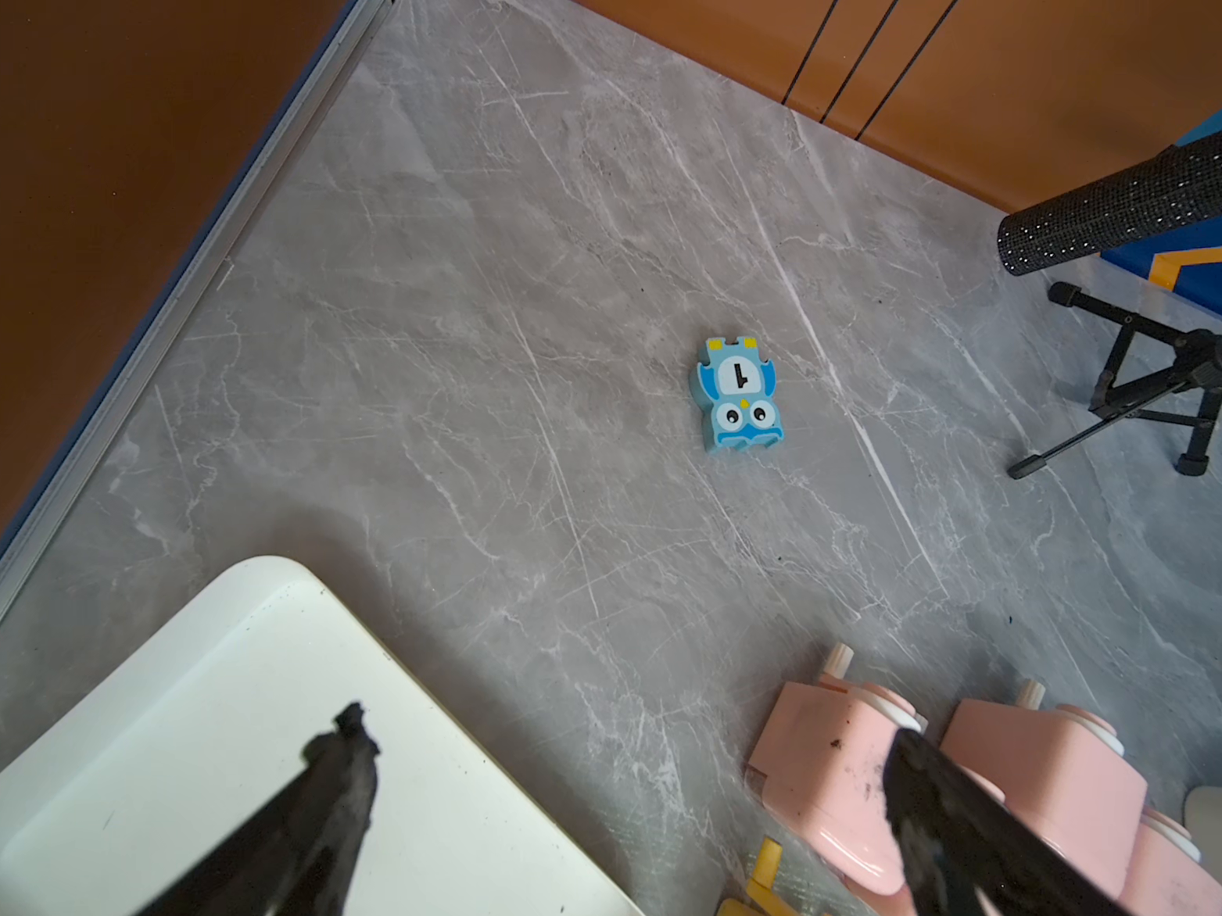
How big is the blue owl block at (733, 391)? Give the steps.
Real span ≈ 6.9 cm
Edges: (726, 340), (742, 449)
Span in pixels = √((742 - 726)² + (449 - 340)²) = 110 px
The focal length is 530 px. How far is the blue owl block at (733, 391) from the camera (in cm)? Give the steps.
Distance = focal length × real span / span in pixels = 530 × 6.9 / 110 = 33.2 cm
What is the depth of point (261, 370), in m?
0.302
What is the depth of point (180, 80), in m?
0.313
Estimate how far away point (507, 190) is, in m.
0.363
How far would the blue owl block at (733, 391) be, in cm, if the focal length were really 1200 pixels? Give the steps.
Distance = focal length × real span / span in pixels = 1200 × 6.9 / 110 = 75.3 cm
